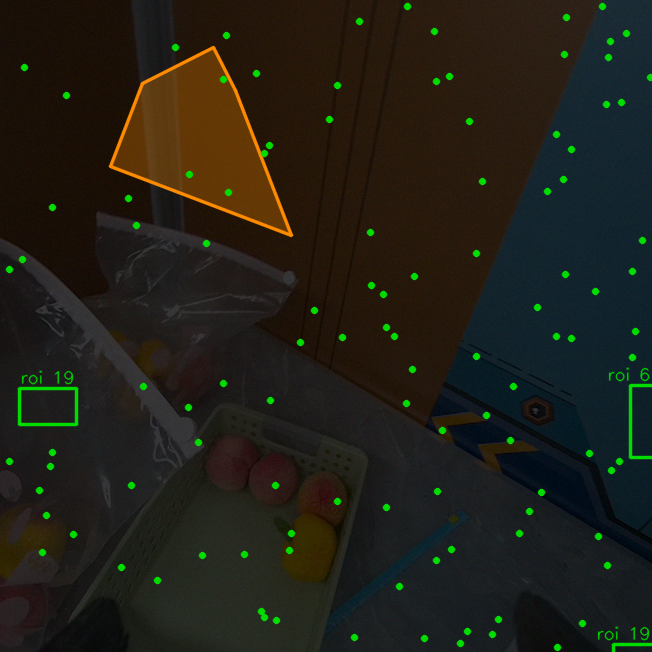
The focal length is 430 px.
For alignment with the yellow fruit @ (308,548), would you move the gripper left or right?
left

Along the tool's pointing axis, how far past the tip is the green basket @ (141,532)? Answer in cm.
26.9

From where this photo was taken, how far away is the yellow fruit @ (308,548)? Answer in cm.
47.3

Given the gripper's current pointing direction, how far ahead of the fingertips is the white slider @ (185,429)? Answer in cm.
18.0

